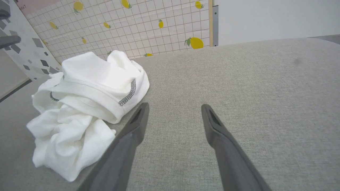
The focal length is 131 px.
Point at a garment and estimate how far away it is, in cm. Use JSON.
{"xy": [88, 71], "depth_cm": 18.2}
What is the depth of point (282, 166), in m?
0.117
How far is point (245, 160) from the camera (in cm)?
6.1
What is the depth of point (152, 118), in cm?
19.1
